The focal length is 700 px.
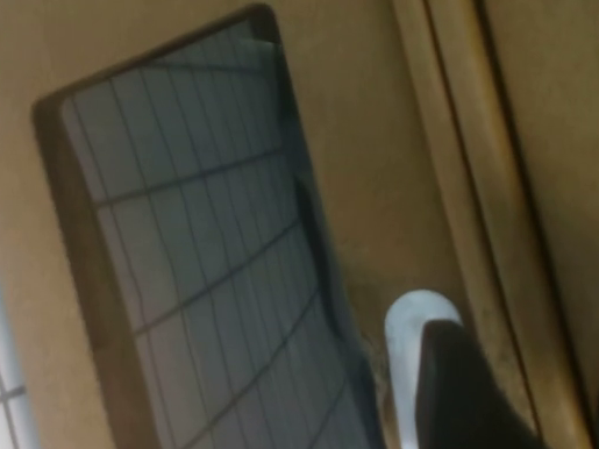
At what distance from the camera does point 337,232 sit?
0.153 metres

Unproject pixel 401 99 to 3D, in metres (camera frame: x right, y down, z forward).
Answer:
(0.020, -0.025, 0.142)

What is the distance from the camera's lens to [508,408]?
0.286 ft

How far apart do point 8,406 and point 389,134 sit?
146mm

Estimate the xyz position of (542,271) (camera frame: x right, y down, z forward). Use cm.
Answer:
(4.5, 0.9, 13.1)

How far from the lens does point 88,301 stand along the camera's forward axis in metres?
0.195

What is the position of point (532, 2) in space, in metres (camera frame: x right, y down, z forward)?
(0.041, -0.039, 0.127)

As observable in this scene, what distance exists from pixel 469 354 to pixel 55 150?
138 millimetres

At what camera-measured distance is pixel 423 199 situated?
0.142 m

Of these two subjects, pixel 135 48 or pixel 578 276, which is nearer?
pixel 578 276

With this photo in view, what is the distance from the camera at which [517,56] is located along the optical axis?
0.130m

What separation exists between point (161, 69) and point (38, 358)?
92 mm

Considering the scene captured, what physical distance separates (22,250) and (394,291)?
0.113 metres

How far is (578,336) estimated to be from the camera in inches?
5.15

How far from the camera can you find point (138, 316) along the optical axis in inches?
7.78

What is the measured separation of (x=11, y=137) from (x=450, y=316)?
13.4cm

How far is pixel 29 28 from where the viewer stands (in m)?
0.190

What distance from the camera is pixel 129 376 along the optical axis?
0.196 meters

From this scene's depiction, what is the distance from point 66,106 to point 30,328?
65 mm

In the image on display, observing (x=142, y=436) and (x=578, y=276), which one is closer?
(x=578, y=276)

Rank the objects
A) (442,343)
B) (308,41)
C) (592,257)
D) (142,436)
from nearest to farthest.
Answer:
(442,343) < (592,257) < (308,41) < (142,436)

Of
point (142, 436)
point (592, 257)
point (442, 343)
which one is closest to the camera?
point (442, 343)

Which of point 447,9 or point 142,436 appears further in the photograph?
point 142,436
